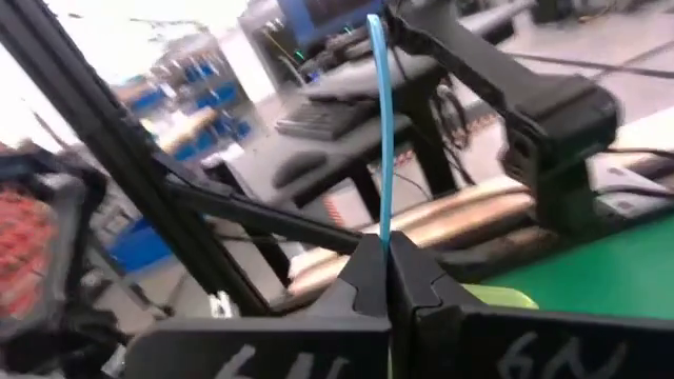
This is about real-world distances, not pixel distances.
spatial distance the spot at pixel (24, 17) to the spot at pixel (399, 57): 24.9 inches.
distance from camera to the spot at pixel (572, 126): 11.2 inches.
the spot at pixel (201, 266) distance from viewpoint: 13.2 inches.
viewer distance to the spot at pixel (103, 134): 10.8 inches.
